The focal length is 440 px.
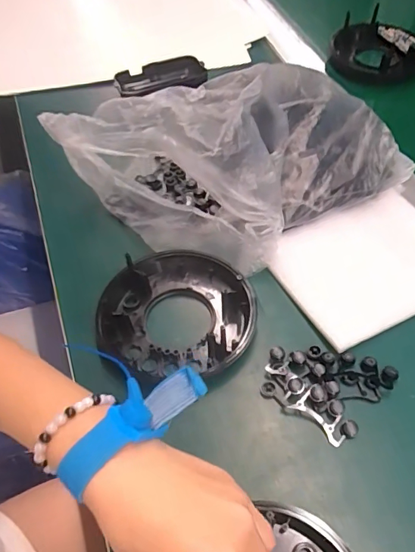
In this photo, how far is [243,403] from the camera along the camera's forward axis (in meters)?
0.334

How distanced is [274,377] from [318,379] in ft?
0.111

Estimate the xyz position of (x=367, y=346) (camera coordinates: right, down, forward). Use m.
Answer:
(0.132, 0.060, 0.350)

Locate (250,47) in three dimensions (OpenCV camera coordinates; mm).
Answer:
(65, -309, 665)

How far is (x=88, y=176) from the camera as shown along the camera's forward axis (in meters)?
0.448

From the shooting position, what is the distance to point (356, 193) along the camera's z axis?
440 mm

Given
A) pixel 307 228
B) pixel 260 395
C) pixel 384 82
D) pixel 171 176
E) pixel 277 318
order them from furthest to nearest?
pixel 384 82
pixel 171 176
pixel 307 228
pixel 277 318
pixel 260 395

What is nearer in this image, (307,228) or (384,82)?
(307,228)

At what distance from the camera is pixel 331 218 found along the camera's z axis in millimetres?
446

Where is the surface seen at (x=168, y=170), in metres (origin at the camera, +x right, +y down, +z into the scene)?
(-0.039, -0.109, 0.506)

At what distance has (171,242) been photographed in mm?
428

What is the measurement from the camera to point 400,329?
14.20 inches

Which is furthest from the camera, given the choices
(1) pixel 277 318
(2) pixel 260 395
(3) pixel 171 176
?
(3) pixel 171 176

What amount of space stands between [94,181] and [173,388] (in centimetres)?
27.7

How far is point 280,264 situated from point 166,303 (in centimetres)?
10.9

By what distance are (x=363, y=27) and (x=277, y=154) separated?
369mm

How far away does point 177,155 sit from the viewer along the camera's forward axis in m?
0.390

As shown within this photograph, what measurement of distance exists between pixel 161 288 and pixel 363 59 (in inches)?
17.97

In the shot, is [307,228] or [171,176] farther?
[171,176]

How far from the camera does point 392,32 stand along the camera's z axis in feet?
2.076

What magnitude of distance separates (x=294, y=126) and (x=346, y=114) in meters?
0.066

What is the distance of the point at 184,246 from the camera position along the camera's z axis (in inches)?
16.55
